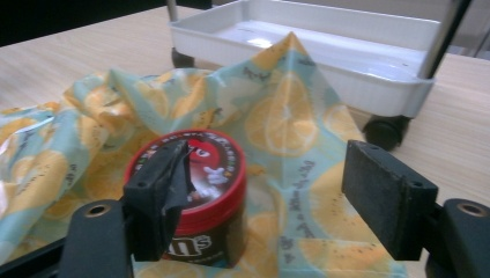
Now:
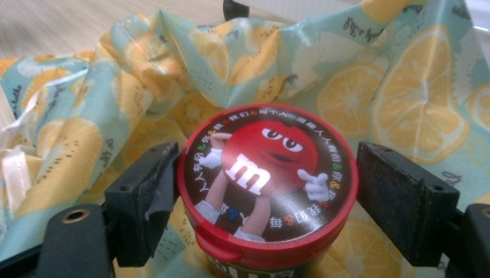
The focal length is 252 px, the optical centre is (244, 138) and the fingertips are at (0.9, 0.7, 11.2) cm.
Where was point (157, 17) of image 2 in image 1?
[109, 74]
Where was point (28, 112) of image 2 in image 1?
[0, 156]
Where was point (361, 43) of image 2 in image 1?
[258, 83]
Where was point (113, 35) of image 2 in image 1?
[75, 89]
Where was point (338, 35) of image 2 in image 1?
[241, 78]
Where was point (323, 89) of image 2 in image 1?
[247, 117]
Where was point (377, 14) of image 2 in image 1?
[262, 64]
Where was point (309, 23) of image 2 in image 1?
[222, 71]
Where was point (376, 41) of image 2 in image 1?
[269, 80]
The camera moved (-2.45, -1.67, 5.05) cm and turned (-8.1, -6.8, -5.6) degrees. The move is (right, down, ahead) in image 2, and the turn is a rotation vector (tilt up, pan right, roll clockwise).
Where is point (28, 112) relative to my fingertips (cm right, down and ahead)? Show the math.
In image 1: (0, 156)
Lens distortion: small
With the camera's turn undone = (0, 156) rotated by (8.1, 6.8, 5.6) degrees = (52, 100)
Parallax in x = 52 - 28 = 24 px
Pixels from centre = 52 - 244 = -192 px
Depth = (focal length * move right - pixels from centre * move ahead) / parallax = (252 * (-2.45) - (-192) * 5.05) / 24 = (-617.4 - (-969.6)) / 24 = 352.2 / 24 = 14.7 cm
Right of the camera = (x - centre x) * depth / focal length = (28 - 244) * 14.7 / 252 = -12.6 cm
Down from the camera = (y - centre y) * depth / focal length = (112 - 138) * 14.7 / 252 = -1.5 cm
From the fingertips = (right, down, depth) - fingertips = (-12.6, -1.5, 14.7) - (0.9, 0.7, 11.2) = (-13.5, -2.2, 3.5) cm
Would the fingertips close on that exact spot? no
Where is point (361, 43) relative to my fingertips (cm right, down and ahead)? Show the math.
In image 1: (258, 83)
Lens distortion: small
With the camera's turn undone = (258, 83) rotated by (8.1, 6.8, 5.6) degrees = (297, 46)
Parallax in x = 297 - 361 = -64 px
Pixels from centre = 297 - 244 = 53 px
Depth = (focal length * move right - pixels from centre * move ahead) / parallax = (252 * (-2.45) - 53 * 5.05) / (-64) = (-617.4 - 267.65) / (-64) = -885.05 / (-64) = 13.8 cm
Right of the camera = (x - centre x) * depth / focal length = (361 - 244) * 13.8 / 252 = 6.4 cm
Down from the camera = (y - centre y) * depth / focal length = (43 - 138) * 13.8 / 252 = -5.2 cm
From the fingertips = (right, down, depth) - fingertips = (6.4, -5.2, 13.8) - (0.9, 0.7, 11.2) = (5.5, -5.9, 2.6) cm
Would the fingertips close on that exact spot? no
